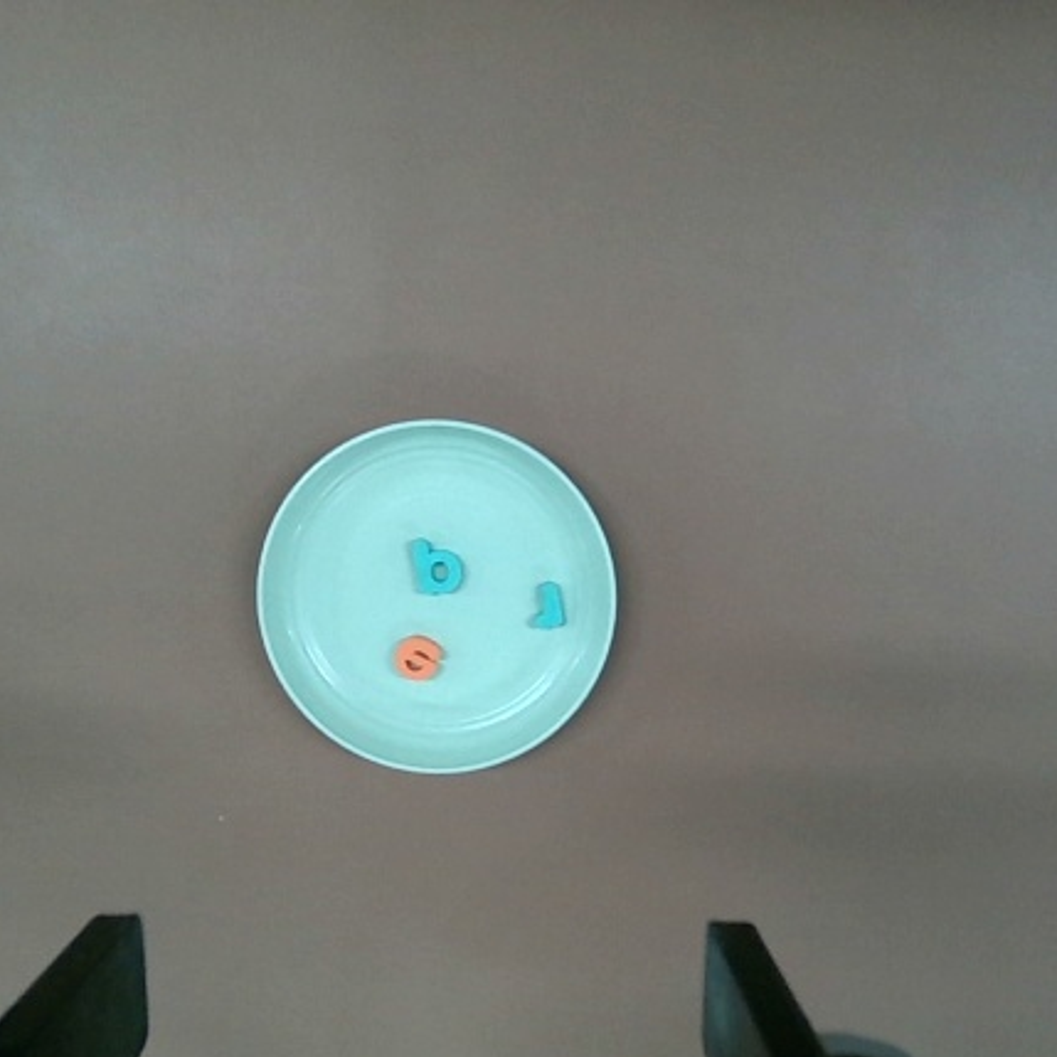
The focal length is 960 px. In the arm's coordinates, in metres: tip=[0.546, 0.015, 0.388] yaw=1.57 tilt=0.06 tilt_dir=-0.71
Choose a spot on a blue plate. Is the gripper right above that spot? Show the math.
Blue plate: at (437, 530)
Going straight down, the gripper lands at: (495, 592)
Offset right in the image ≈ -0.033 m
Offset up in the image ≈ 0.036 m
Image right, in the arm's axes = (cos(yaw), sin(yaw)) = (cos(1.57), sin(1.57)) = (0.001, 1.000)
Image up, in the arm's axes = (-sin(yaw), cos(yaw)) = (-1.000, 0.001)
Move = offset right * image right + offset up * image up = -0.033 * (0.001, 1.000) + 0.036 * (-1.000, 0.001) = (-0.036, -0.033) m
New position = tip + move = (0.546, 0.015) + (-0.036, -0.033) = (0.510, -0.018) m
Distance to move = sqrt((-0.036)^2 + (-0.033)^2) = 0.049 m
Lined up (within 0.02 m)? 0.049 >= 0.02, so no
